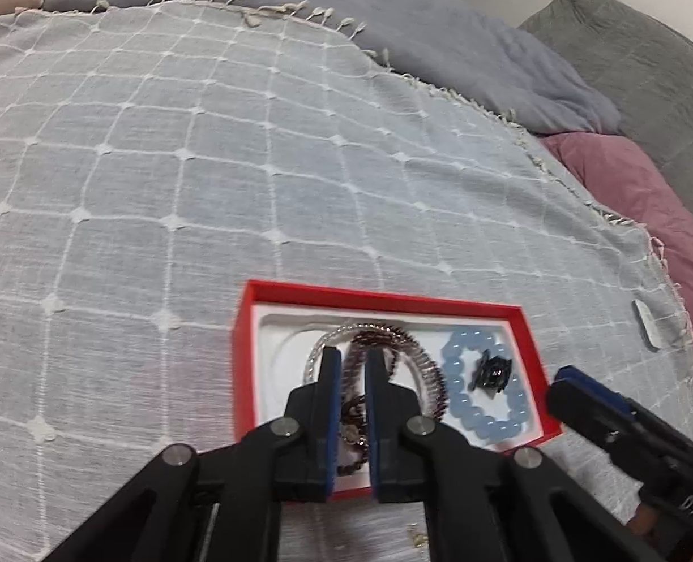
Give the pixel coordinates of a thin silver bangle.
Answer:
(315,360)

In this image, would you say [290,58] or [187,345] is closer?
[187,345]

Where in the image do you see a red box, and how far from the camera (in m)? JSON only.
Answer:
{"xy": [391, 301], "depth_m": 0.173}

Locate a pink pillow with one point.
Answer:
[651,210]

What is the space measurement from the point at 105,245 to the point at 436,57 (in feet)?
2.14

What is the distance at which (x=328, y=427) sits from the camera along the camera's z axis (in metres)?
0.08

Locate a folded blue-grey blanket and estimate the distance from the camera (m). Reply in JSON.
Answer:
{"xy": [312, 1], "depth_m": 0.447}

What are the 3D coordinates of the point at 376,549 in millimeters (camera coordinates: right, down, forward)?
(15, 146, 147)

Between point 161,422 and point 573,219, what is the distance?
543 millimetres

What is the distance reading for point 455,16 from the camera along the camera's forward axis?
0.83 m

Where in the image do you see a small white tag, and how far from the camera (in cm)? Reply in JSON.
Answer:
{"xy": [649, 324], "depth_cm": 42.3}

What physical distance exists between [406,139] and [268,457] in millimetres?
401

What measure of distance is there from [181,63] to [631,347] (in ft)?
2.30

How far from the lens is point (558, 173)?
1.937 ft

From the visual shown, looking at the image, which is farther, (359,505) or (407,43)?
(407,43)

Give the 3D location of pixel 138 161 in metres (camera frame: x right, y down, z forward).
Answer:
(-0.158, -0.089, 0.219)

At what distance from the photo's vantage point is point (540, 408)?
18.5 cm

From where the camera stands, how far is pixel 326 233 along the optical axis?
25.3cm

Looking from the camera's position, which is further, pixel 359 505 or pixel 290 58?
pixel 290 58

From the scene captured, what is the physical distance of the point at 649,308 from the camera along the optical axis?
458mm

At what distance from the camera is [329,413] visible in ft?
0.29

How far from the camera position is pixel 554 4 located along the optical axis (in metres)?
0.94

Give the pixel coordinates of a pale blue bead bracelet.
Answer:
(504, 414)
